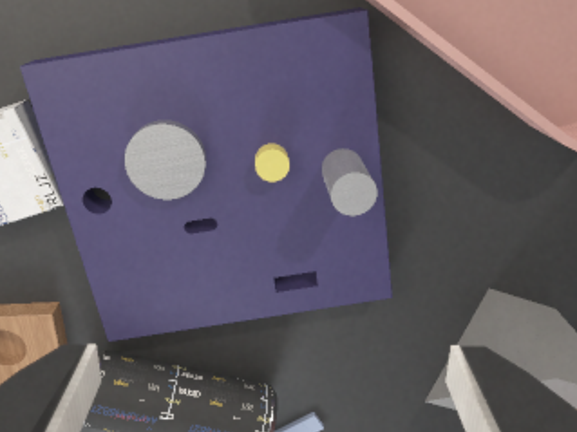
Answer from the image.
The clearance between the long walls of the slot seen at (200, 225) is 0.009 meters.
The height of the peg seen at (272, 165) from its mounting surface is 0.012 meters.
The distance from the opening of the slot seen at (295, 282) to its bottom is 0.016 meters.
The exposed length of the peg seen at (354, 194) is 0.044 meters.
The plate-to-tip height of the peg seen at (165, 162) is 0.009 meters.
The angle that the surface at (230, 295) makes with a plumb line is 90°.
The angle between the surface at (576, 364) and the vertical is 0°.
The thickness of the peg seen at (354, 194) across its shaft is 0.026 meters.
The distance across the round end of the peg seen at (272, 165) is 0.020 meters.
